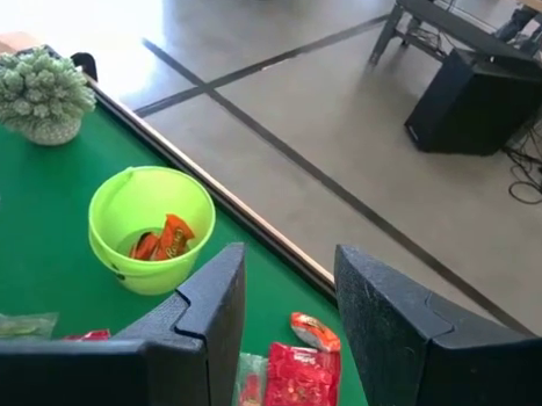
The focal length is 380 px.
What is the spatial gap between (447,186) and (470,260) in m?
0.515

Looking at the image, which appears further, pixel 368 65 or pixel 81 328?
pixel 368 65

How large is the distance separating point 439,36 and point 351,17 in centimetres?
84.4

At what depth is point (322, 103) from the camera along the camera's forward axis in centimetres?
245.8

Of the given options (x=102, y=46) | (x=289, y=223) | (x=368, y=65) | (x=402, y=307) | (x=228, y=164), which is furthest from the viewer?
(x=368, y=65)

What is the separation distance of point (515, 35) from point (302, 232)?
1.945 metres

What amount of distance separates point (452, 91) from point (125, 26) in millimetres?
2086

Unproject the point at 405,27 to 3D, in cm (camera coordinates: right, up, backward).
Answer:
(109.1, 142.5, -305.7)

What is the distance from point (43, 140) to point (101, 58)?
1.902 metres

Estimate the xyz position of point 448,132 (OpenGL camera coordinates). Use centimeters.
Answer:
(106.4, 42.2, -227.8)

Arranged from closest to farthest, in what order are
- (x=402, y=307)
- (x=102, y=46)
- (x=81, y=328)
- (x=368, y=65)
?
1. (x=402, y=307)
2. (x=81, y=328)
3. (x=102, y=46)
4. (x=368, y=65)

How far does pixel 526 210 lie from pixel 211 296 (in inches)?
105.83

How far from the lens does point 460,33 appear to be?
7.509ft

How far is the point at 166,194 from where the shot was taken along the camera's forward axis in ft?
1.694

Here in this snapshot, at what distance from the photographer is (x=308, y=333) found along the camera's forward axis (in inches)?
20.10

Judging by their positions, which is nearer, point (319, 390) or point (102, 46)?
point (319, 390)

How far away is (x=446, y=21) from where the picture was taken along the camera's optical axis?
93.13 inches

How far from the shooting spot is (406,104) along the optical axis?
270.3cm

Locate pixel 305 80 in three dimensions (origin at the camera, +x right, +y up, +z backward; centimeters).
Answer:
(23.7, 83.8, -258.4)

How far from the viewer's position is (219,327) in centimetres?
6.9

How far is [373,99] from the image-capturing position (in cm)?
264.0

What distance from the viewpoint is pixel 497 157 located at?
2.568 meters

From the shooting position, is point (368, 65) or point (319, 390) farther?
point (368, 65)
